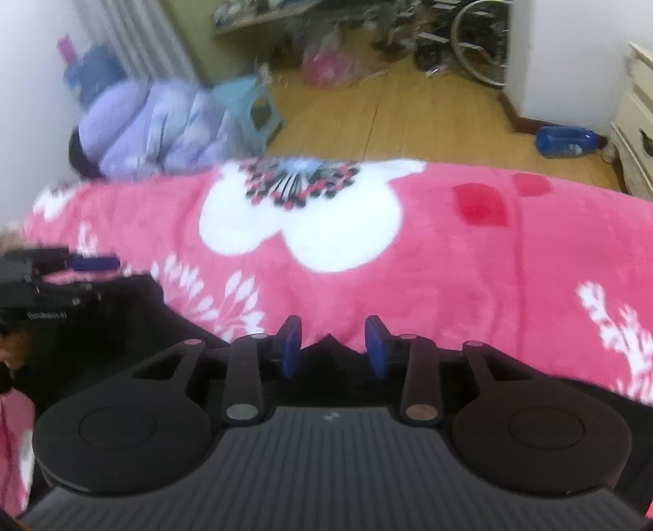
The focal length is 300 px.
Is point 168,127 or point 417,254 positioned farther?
point 168,127

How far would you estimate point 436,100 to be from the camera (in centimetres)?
120.4

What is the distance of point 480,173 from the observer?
0.250 meters

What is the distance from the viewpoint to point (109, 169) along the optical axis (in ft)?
2.004

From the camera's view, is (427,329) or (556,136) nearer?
(427,329)

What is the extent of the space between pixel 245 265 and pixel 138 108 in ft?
2.264

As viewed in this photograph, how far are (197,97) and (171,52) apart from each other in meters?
0.617

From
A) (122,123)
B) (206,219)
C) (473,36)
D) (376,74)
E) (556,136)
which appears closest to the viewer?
(206,219)

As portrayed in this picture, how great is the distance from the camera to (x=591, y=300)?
17.4 cm

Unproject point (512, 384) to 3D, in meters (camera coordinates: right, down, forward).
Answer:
(0.043, 0.031, 0.060)

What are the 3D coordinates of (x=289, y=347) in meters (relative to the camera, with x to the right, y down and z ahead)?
(-0.013, 0.028, 0.091)

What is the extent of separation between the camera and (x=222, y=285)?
24.5 cm

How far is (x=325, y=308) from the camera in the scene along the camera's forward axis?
219mm

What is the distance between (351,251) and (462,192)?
0.109 metres

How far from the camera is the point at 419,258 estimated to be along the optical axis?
0.736ft

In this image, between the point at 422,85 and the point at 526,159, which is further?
the point at 422,85

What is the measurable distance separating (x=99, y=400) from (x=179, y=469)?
0.029m

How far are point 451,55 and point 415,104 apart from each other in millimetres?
452

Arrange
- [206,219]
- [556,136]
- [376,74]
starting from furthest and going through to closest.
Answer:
[376,74] → [556,136] → [206,219]

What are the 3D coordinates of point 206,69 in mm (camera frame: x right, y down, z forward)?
(-661, -985, 1285)

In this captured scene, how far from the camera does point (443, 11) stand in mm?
1038

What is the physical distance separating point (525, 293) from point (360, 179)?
0.174 meters

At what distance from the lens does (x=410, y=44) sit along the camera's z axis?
54.25 inches
